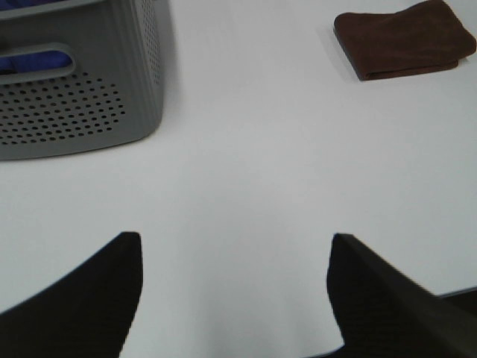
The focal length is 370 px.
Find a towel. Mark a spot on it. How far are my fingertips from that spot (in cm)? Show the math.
Where the fingertips would meet: at (236, 259), depth ≈ 12.1 cm
Towel: at (406, 39), depth ≈ 58.2 cm
Forward = object depth − fingertip depth = 58.2 − 12.1 = 46.1 cm
Right of the fingertips ≈ 26.5 cm
Down from the fingertips ≈ -22.5 cm
Total distance = √(forward² + right² + down²) = √(46.1² + 26.5² + (-22.5)²) = 57.7 cm
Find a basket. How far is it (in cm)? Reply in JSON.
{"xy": [75, 83], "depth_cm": 35.9}
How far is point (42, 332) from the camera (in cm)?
6.5
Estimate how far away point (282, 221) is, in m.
0.397
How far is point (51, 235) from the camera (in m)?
0.388
